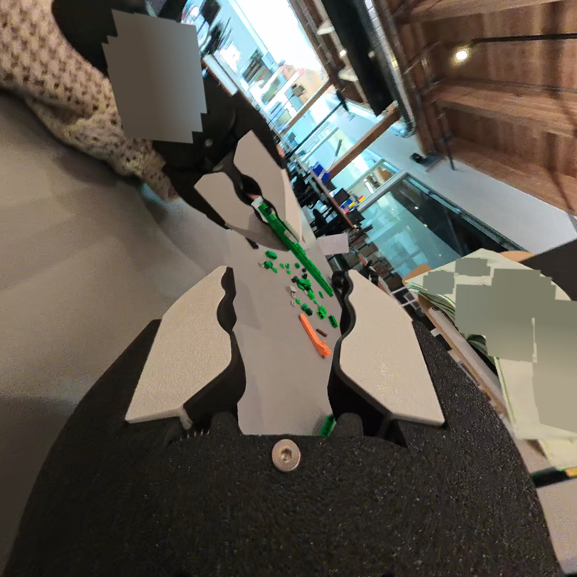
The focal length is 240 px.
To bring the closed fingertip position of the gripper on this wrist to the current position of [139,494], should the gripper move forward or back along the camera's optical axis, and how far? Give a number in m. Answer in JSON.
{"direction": "back", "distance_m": 0.099}

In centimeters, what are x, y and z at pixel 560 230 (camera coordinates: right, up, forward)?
(362.4, 76.8, 323.1)

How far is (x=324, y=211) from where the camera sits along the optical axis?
429.7 cm

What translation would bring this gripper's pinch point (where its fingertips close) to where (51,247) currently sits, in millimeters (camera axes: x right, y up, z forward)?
(-144, 15, 4)

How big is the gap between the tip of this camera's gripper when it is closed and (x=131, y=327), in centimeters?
10.8

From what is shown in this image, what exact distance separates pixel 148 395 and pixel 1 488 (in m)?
0.08

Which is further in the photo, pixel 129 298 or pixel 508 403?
pixel 508 403

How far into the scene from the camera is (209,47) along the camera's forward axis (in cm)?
332.3

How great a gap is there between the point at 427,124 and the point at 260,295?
606.8 cm

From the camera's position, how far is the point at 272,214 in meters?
0.17

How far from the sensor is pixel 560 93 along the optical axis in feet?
8.85

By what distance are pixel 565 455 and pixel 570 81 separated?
14.063 feet

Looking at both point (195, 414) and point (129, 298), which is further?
point (129, 298)

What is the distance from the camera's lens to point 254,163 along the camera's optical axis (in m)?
0.19

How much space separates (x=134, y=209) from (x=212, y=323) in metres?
0.20

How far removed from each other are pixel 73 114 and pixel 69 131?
14mm

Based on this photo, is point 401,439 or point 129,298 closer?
point 401,439

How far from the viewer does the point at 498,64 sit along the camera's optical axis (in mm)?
3158

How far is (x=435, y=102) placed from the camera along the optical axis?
13.302 ft

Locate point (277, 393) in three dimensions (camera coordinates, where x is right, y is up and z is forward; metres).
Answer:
(-0.010, -0.098, 0.227)

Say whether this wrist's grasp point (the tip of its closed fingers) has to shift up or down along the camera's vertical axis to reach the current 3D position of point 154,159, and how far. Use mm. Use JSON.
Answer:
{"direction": "up", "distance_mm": 110}

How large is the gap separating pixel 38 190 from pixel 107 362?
12.9cm

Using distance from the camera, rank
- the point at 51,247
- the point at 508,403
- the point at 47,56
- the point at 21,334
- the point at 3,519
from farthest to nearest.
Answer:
the point at 508,403
the point at 47,56
the point at 51,247
the point at 21,334
the point at 3,519

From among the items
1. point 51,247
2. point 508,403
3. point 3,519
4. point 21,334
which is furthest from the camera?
point 508,403

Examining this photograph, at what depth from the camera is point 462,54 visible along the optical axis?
10.512 feet

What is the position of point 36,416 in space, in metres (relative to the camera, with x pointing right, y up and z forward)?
(-0.105, -0.054, 0.101)

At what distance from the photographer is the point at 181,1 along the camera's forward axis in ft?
1.65
